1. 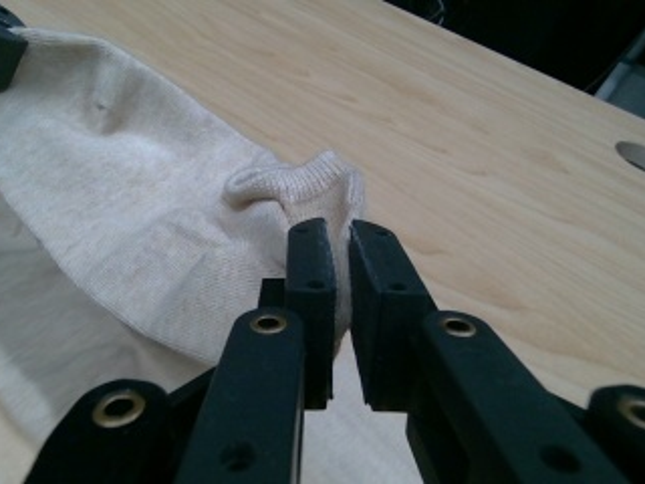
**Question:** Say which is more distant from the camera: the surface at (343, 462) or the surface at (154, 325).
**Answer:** The surface at (343, 462).

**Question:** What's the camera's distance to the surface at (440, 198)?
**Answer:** 0.286 meters.

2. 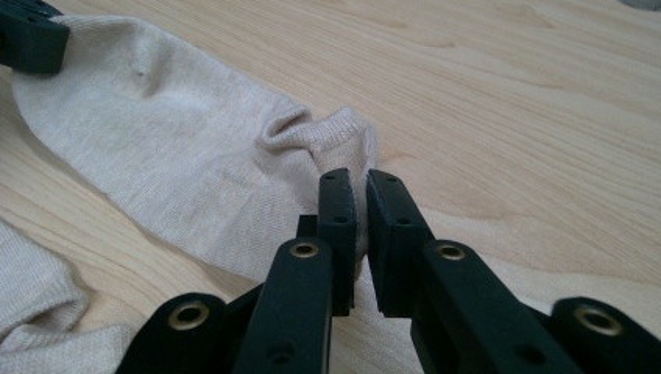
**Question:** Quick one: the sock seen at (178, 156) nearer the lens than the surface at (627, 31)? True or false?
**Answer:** True.

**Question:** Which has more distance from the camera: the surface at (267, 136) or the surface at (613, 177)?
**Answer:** The surface at (613, 177).

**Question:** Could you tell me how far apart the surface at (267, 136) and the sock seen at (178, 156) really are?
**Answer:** 0.041 meters.

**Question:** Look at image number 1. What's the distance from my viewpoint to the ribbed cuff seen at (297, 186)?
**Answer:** 0.114 meters.

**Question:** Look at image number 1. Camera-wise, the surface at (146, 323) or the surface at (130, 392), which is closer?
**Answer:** The surface at (130, 392).

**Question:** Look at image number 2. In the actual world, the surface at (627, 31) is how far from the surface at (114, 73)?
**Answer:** 0.310 meters.

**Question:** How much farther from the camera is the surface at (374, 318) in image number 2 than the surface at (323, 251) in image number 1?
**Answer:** 0.029 meters.

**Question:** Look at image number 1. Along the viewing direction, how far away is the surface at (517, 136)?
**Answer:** 0.367 meters.

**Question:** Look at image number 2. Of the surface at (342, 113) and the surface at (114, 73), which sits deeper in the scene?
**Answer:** The surface at (114, 73).

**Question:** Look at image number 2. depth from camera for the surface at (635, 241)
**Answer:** 0.137 meters.

